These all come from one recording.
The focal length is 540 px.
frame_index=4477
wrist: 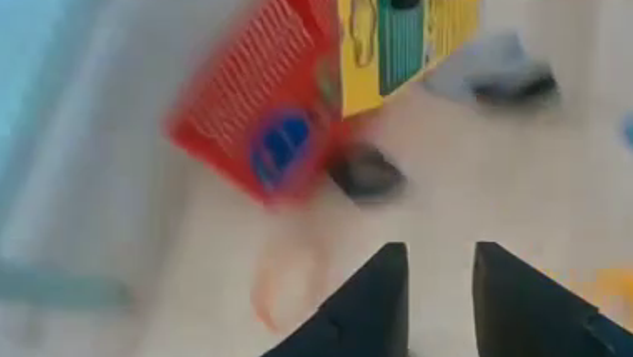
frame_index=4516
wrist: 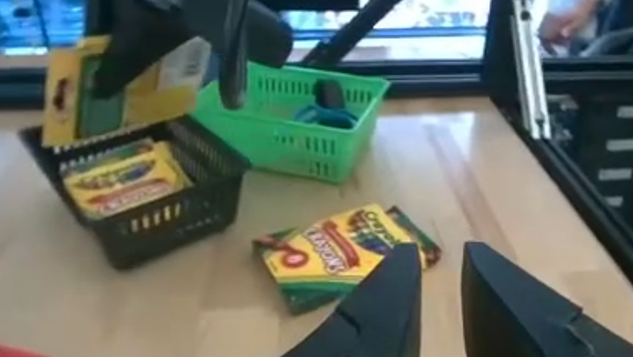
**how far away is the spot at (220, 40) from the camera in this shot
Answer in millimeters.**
283mm

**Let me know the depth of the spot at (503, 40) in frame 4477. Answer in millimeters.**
378mm

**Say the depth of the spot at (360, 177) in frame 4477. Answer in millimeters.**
368mm

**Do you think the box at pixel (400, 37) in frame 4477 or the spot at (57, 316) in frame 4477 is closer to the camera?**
the box at pixel (400, 37) in frame 4477

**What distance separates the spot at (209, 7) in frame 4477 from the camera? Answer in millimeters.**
499mm

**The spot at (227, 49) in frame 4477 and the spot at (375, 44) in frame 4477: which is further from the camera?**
the spot at (227, 49) in frame 4477

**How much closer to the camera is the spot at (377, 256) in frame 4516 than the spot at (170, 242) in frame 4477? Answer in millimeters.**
73mm

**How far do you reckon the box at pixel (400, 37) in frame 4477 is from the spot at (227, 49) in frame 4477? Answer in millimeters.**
222mm

